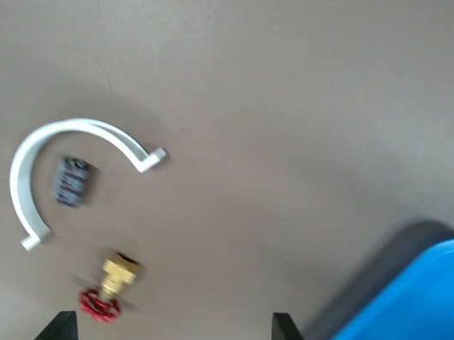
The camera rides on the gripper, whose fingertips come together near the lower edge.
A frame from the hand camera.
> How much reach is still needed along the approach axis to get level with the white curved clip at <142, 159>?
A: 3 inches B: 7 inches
B
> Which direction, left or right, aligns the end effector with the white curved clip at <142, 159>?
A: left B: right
A
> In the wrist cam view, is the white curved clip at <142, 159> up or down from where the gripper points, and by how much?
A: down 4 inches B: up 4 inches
B
